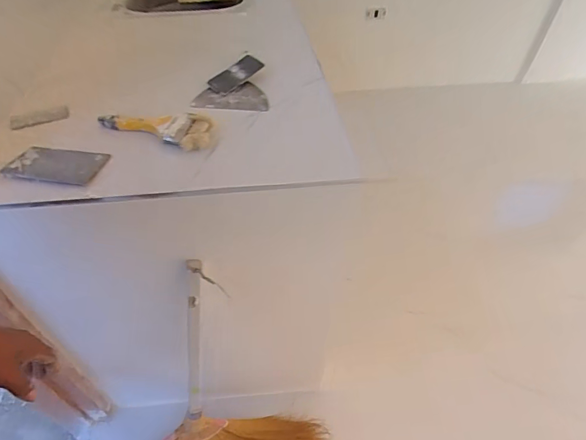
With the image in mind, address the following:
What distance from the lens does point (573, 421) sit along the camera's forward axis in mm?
1203

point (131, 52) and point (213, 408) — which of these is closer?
point (131, 52)

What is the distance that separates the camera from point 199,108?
68.1 cm

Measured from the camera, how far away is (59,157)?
56.4 centimetres

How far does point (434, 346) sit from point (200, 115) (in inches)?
47.32

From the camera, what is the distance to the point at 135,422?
1.097 meters

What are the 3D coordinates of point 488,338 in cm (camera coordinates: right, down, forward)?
(67.1, 41.0, 133.9)

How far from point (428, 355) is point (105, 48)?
1.451 metres

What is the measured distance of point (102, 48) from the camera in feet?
3.272

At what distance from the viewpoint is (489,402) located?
1.316 m

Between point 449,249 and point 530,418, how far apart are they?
59.6 centimetres

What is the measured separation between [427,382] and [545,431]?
0.354 meters

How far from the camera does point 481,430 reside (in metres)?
1.296

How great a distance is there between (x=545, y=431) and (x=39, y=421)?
156.5 centimetres

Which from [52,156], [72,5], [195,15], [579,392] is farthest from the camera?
[579,392]

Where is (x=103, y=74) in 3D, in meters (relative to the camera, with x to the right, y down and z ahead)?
(-0.553, -0.423, 1.058)

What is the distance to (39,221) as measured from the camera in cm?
63.6

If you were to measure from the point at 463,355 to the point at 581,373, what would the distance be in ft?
1.114

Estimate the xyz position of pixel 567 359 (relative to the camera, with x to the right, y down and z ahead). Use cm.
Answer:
(89.6, 45.7, 128.8)

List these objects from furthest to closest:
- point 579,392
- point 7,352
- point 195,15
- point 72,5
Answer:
point 579,392 → point 195,15 → point 72,5 → point 7,352

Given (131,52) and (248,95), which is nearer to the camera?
(248,95)

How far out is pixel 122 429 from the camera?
3.562 ft
